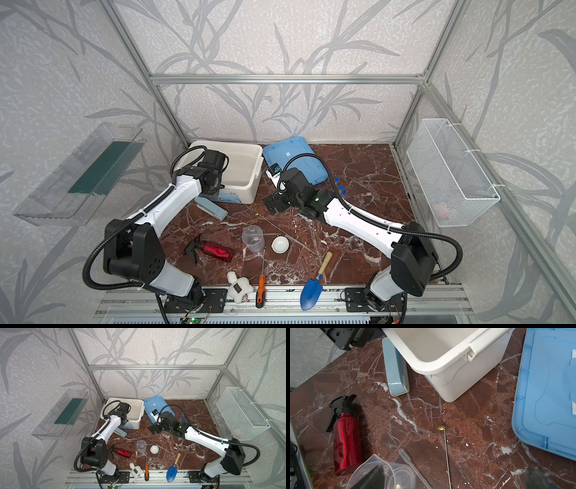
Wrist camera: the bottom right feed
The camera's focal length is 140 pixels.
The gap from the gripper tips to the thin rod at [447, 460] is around 20.5 centimetres.
